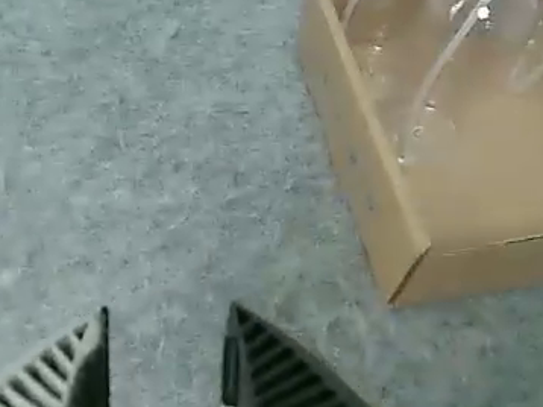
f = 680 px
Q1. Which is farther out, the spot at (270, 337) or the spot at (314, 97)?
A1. spot at (314, 97)

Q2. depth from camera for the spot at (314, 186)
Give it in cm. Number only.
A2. 29.1

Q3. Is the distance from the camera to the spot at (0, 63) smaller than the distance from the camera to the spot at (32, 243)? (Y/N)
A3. N.

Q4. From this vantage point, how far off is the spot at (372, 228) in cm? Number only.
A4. 27.2

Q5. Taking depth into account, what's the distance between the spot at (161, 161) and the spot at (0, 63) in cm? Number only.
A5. 10.1

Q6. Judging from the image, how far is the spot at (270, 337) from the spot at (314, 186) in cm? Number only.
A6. 18.2

